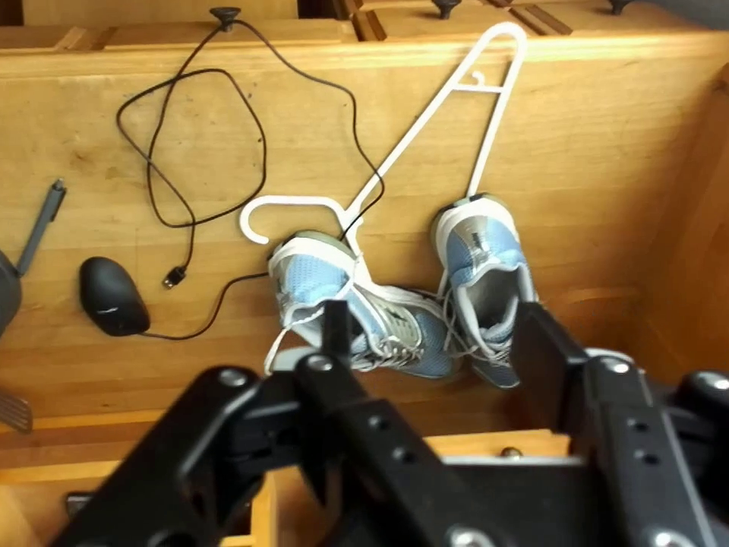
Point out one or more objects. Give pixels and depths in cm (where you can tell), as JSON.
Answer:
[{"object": "white hanger", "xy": [417, 130]}, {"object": "mouse", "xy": [112, 296], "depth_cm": 58.7}]

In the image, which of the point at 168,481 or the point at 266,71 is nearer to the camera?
the point at 168,481

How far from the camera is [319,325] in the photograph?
0.56 m

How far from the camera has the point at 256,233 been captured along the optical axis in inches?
23.10

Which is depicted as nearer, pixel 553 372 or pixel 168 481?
pixel 168 481

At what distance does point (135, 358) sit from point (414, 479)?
2.201 feet

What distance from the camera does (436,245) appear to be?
61.1cm

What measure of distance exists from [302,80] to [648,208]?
1.354ft

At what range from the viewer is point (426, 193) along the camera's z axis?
1.929 ft

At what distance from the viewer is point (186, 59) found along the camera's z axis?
0.47 meters

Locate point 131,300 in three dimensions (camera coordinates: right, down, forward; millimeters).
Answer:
(-257, 30, 599)

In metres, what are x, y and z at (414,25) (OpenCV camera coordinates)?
(0.050, -0.252, 0.572)

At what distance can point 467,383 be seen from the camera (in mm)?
774

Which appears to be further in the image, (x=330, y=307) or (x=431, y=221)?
(x=431, y=221)

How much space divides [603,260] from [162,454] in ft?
2.21

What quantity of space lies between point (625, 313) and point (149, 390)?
24.78 inches

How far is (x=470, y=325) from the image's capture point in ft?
1.89

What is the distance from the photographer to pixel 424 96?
0.52m
